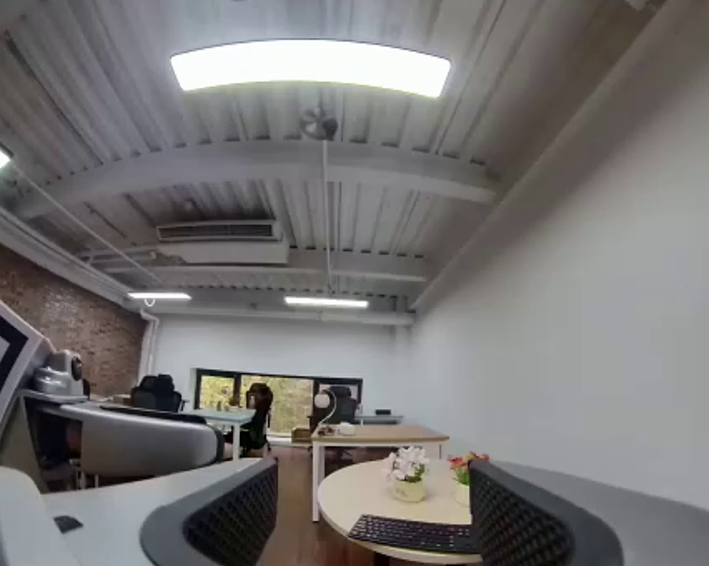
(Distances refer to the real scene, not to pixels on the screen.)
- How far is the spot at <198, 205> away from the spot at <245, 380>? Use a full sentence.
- As the crow flies, the spot at <198, 205> to the spot at <245, 380> is 3.80 m.
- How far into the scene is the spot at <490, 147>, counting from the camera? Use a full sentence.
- In this image, the depth of the spot at <490, 147> is roughly 1.95 m.
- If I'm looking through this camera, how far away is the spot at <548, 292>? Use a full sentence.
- In this image, the depth of the spot at <548, 292> is roughly 1.46 m.
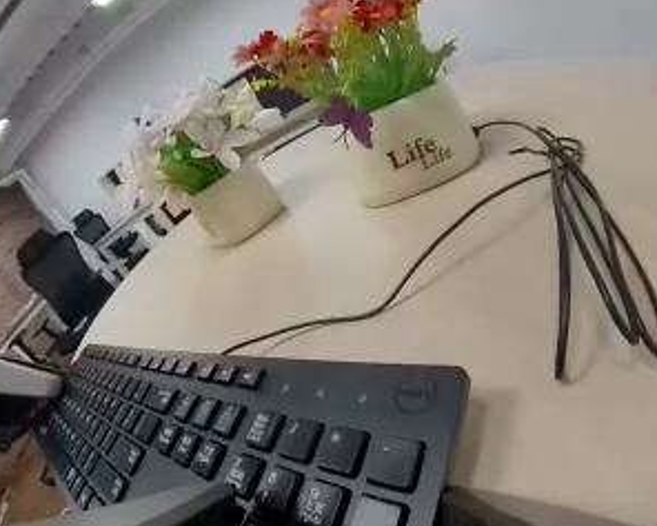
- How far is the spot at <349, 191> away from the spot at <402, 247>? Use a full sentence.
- As the crow flies, the spot at <349, 191> to the spot at <402, 247> is 0.17 m.
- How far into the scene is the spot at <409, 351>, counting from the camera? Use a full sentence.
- In this image, the depth of the spot at <409, 351> is roughly 0.16 m.
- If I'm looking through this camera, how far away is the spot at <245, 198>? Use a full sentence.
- In this image, the depth of the spot at <245, 198> is roughly 0.42 m.
